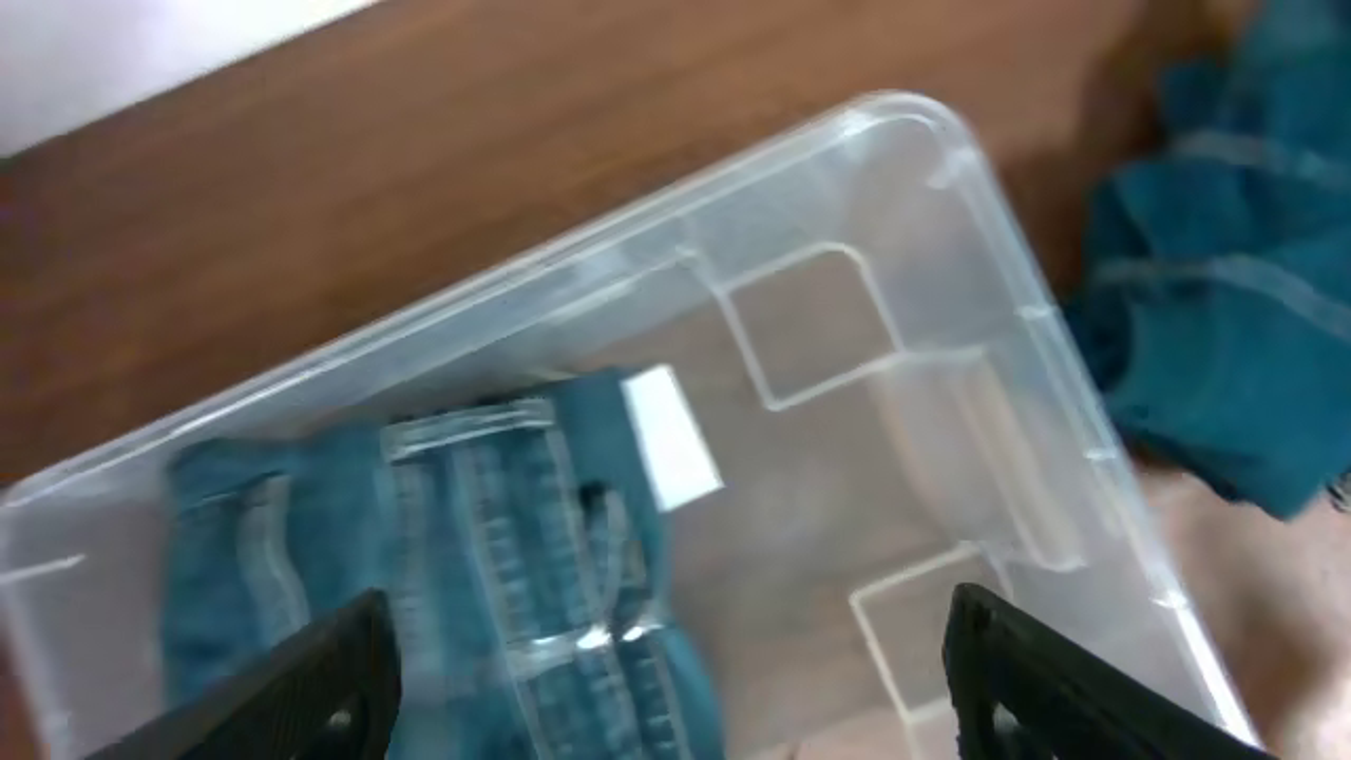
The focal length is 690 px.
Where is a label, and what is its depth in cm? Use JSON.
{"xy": [674, 431], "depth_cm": 36.5}
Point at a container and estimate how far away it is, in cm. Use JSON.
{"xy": [1056, 336], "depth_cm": 22.1}
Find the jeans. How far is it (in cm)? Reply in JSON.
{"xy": [528, 552], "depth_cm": 26.9}
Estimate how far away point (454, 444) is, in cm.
26.6
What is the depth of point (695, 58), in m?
0.38
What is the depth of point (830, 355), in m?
0.36
